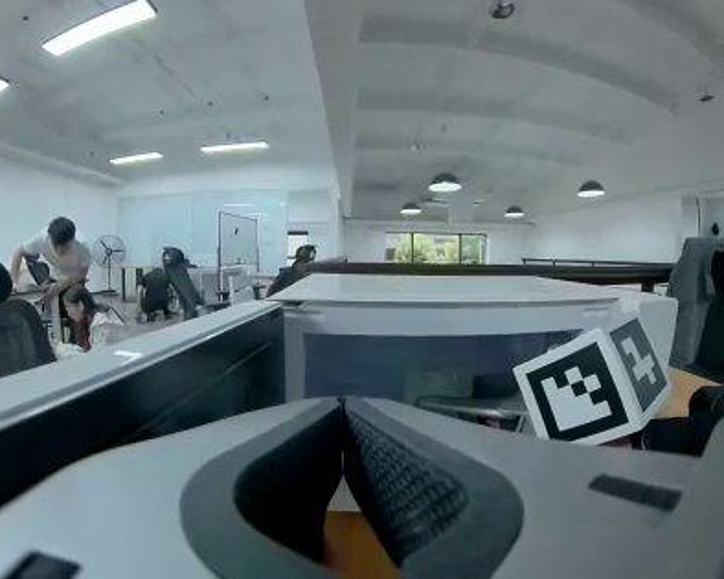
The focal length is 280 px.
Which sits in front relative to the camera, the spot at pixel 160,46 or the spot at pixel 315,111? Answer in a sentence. Comparing the spot at pixel 160,46 and the spot at pixel 315,111, the smaller distance from the camera belongs to the spot at pixel 160,46.
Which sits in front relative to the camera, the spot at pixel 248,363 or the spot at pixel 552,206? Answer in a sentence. Comparing the spot at pixel 248,363 and the spot at pixel 552,206, the smaller distance from the camera belongs to the spot at pixel 248,363.
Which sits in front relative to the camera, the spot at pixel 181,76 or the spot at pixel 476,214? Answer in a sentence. Comparing the spot at pixel 181,76 and the spot at pixel 476,214, the smaller distance from the camera belongs to the spot at pixel 181,76.
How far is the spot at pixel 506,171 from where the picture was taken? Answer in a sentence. Along the camera's viewing axis, the spot at pixel 506,171 is 6.28 metres out.
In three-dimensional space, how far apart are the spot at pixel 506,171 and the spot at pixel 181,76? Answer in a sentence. The actual distance between the spot at pixel 506,171 and the spot at pixel 181,76 is close to 7.33 metres.
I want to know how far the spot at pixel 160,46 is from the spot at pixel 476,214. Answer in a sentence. distance from the spot at pixel 160,46 to the spot at pixel 476,214 is roughly 7.22 metres
